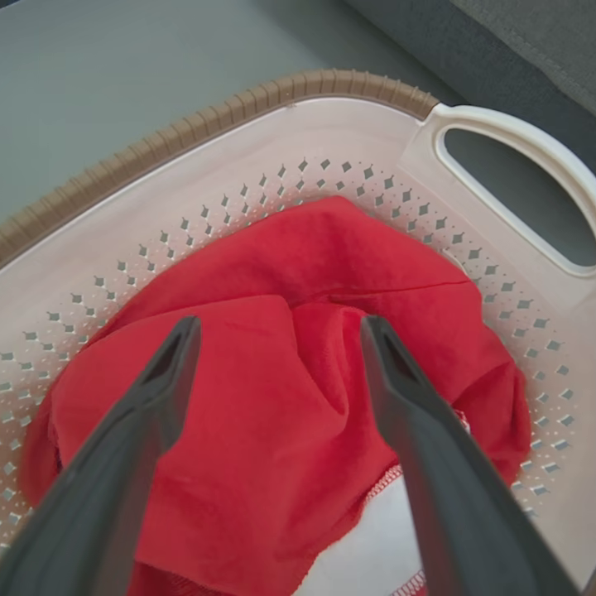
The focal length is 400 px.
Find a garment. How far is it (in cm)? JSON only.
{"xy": [271, 468], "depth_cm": 16.6}
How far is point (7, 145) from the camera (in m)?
0.30
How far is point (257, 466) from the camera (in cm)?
16.6
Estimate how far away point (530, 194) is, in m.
0.36
